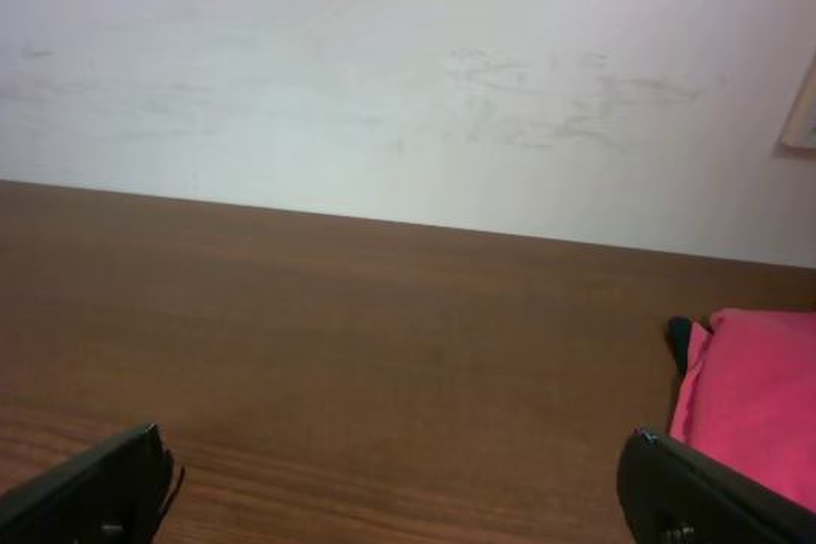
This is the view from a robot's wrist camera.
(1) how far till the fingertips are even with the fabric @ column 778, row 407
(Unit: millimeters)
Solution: about 203 mm
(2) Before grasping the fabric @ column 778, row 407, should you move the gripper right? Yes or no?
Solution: yes
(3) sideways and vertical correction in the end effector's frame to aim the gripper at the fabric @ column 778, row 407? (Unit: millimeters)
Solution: right: 272 mm, down: 160 mm
